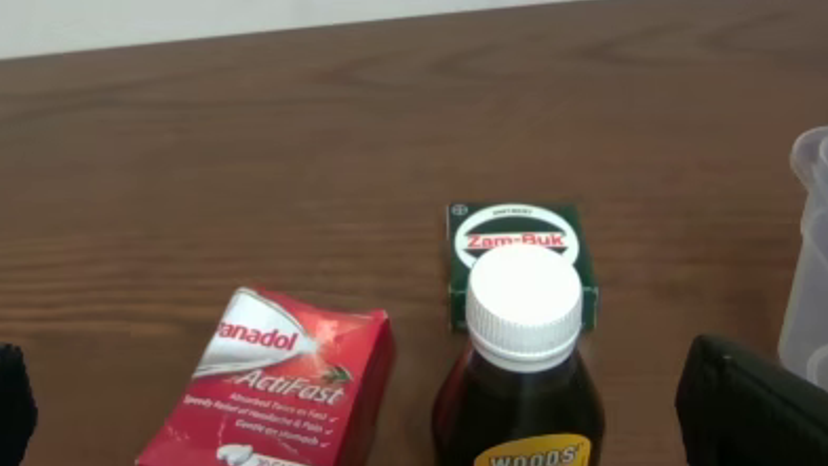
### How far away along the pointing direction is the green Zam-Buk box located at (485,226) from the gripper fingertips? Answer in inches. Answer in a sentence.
Along the gripper's pointing direction, the green Zam-Buk box located at (485,226) lies ahead of the fingertips by 8.1 inches.

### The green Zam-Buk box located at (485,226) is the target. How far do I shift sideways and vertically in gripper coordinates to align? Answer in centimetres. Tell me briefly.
Move 7.1 centimetres to the right and 11.3 centimetres down.

